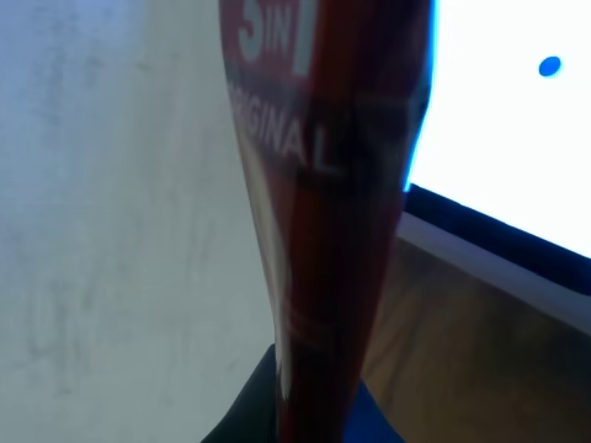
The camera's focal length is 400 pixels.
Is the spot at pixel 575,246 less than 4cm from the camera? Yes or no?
No.
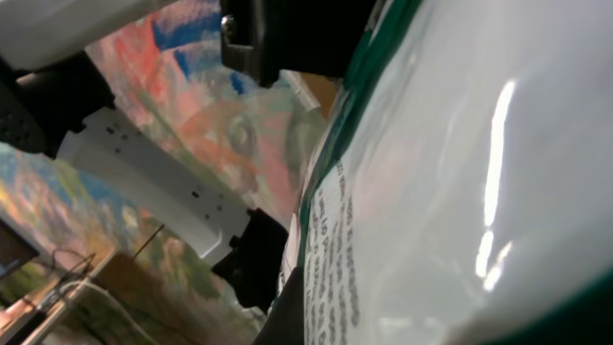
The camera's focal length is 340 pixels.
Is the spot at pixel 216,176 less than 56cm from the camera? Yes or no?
No.
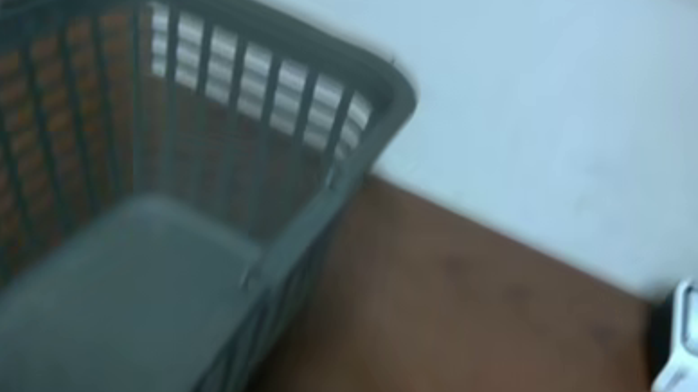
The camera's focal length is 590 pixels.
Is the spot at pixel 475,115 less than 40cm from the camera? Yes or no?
No.
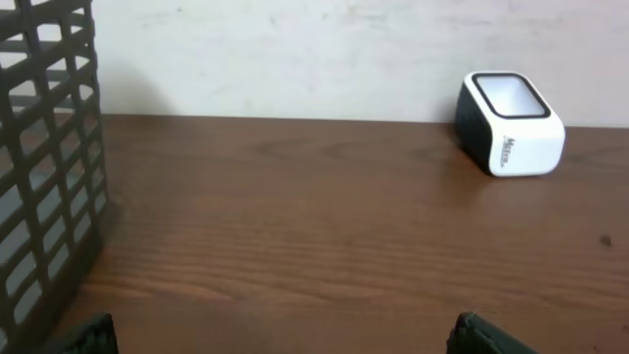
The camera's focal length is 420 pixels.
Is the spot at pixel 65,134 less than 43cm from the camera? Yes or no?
Yes.
